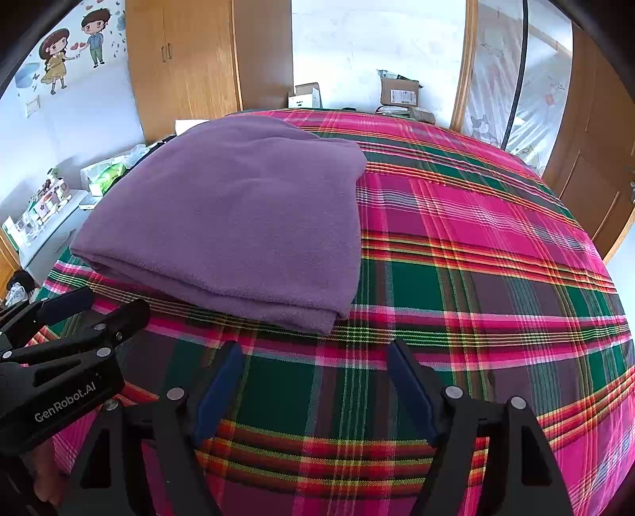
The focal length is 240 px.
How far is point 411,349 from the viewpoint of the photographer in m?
0.124

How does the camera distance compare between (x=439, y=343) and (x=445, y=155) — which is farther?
(x=445, y=155)

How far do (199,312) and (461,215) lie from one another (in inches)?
9.35

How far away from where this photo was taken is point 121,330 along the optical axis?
3.89 inches

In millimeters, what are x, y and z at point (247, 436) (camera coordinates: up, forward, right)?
(-75, 96, -32)

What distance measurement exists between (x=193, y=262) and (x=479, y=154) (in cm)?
48.2

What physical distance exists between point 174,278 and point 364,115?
1.614 ft

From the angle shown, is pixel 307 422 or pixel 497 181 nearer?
pixel 307 422

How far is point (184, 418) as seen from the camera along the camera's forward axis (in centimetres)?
6.1

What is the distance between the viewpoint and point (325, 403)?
4.22 inches

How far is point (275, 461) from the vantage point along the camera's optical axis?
0.088 meters

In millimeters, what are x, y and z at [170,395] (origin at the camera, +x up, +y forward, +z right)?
(-41, 67, -51)

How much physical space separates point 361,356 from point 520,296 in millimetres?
141

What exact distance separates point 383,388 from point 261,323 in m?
0.075

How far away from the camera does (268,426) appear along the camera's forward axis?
99 mm

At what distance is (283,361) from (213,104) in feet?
3.891

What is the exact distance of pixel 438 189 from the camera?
22.8 centimetres

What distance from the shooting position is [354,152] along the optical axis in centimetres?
19.9

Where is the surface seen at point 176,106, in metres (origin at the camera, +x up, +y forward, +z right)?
(0.879, 0.856, -0.710)

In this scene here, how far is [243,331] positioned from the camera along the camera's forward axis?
13.2cm

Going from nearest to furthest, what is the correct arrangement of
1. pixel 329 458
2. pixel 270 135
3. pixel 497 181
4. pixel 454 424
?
pixel 454 424
pixel 329 458
pixel 270 135
pixel 497 181

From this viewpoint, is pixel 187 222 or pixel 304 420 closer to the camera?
pixel 304 420

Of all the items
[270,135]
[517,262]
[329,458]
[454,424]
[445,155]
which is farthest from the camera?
[445,155]
